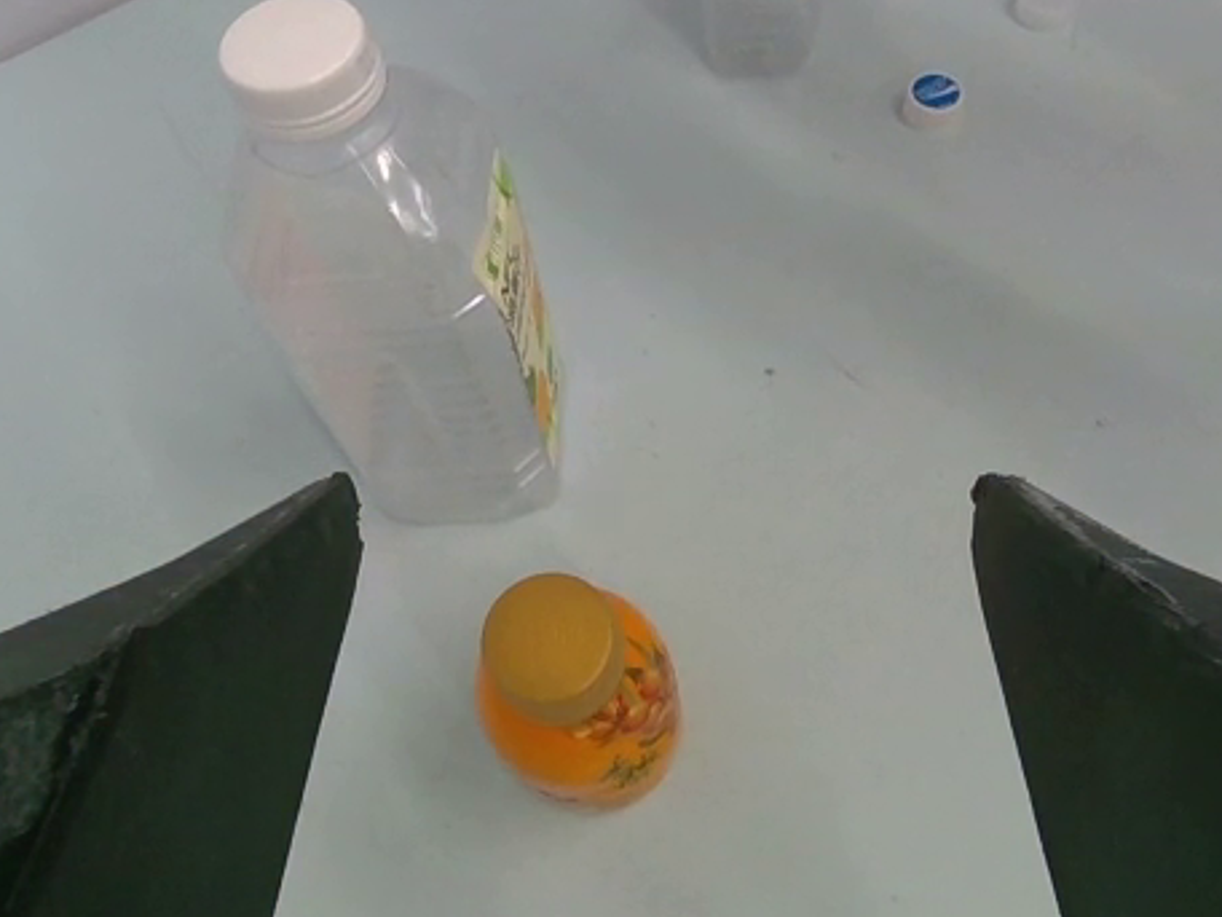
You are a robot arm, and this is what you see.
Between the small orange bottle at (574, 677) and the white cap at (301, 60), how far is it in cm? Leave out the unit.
17.9
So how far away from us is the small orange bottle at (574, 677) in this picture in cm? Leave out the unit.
29.1
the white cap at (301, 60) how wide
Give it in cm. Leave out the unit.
3.7
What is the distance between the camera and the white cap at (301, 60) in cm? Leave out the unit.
26.6
